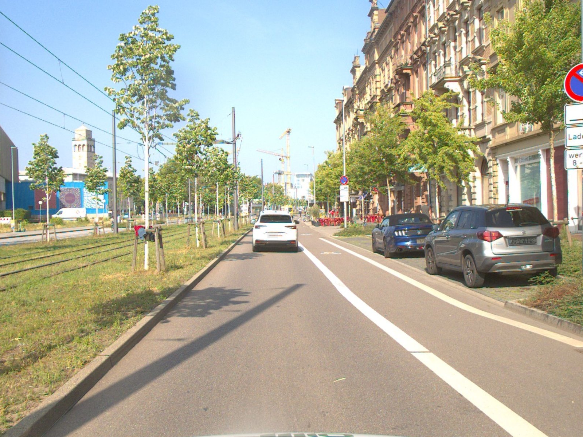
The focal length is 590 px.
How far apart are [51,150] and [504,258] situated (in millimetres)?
29054

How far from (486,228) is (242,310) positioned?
5361mm

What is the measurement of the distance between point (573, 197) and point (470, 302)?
15.1 meters

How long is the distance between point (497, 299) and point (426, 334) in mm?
3316

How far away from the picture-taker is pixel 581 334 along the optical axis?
7.74 metres

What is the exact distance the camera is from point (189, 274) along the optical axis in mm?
13116

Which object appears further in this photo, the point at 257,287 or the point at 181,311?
the point at 257,287

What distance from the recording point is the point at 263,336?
7338 mm

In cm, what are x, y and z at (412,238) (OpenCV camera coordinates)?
(386, 61, 1884)

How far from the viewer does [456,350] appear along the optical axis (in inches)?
267

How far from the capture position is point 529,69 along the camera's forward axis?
47.6 ft

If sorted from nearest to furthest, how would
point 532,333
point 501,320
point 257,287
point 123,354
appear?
point 123,354, point 532,333, point 501,320, point 257,287

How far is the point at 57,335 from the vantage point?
23.0ft

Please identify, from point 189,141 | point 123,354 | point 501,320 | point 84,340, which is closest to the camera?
point 123,354

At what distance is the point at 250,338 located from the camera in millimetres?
7177

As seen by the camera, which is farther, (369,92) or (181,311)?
(369,92)

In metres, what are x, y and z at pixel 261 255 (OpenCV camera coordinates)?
(-1.02, 1.17, 19.80)

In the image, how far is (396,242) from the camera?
19.0 meters

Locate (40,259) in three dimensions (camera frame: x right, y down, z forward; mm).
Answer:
(-8410, 1300, 19523)

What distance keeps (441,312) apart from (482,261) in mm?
2754

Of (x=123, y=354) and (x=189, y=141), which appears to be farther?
(x=189, y=141)

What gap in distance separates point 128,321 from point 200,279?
5.24 meters

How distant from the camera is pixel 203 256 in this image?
18.2m
